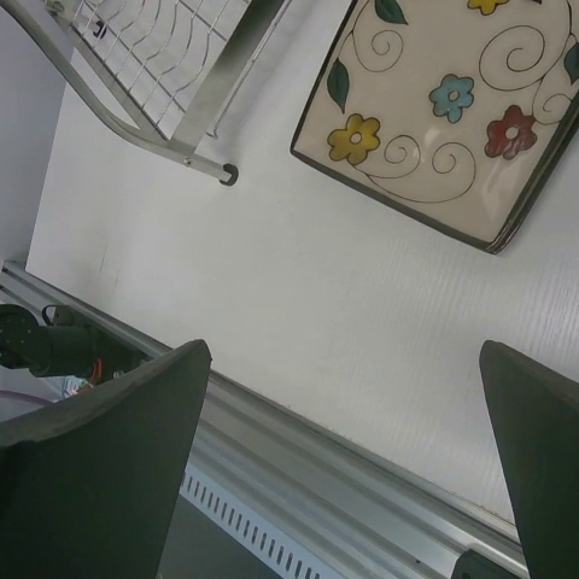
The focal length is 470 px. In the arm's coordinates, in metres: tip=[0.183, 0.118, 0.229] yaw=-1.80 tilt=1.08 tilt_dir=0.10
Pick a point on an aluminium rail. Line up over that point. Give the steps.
Aluminium rail: at (320, 471)
Where the gripper would land: (504, 347)
Gap right in the picture ~ -0.163 m
Gap up in the picture ~ -0.108 m
Picture right, in the arm's axes = (cos(yaw), sin(yaw)) = (cos(-1.80), sin(-1.80)) = (-0.227, -0.974)
Picture up, in the arm's axes = (-sin(yaw), cos(yaw)) = (0.974, -0.227)
Move = gap right * picture right + gap up * picture up = -0.163 * (-0.227, -0.974) + (-0.108) * (0.974, -0.227) = (-0.068, 0.183) m
Goal = tip + move = (0.183, 0.118) + (-0.068, 0.183) = (0.115, 0.301) m
Length of the move = sqrt((-0.068)**2 + 0.183**2) = 0.195 m
Lined up before moving (within 0.02 m)? 0.195 >= 0.02, so no
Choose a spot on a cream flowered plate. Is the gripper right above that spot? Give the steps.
Cream flowered plate: at (465, 109)
Where the gripper would land: (504, 347)
Gap right in the picture ~ -0.016 m
Gap up in the picture ~ 0.173 m
Picture right, in the arm's axes = (cos(yaw), sin(yaw)) = (cos(-1.80), sin(-1.80)) = (-0.227, -0.974)
Picture up, in the arm's axes = (-sin(yaw), cos(yaw)) = (0.974, -0.227)
Move = gap right * picture right + gap up * picture up = -0.016 * (-0.227, -0.974) + 0.173 * (0.974, -0.227) = (0.172, -0.024) m
Goal = tip + move = (0.183, 0.118) + (0.172, -0.024) = (0.355, 0.094) m
Length of the move = sqrt(0.172**2 + (-0.024)**2) = 0.174 m
Lined up (within 0.02 m)? 0.174 >= 0.02, so no
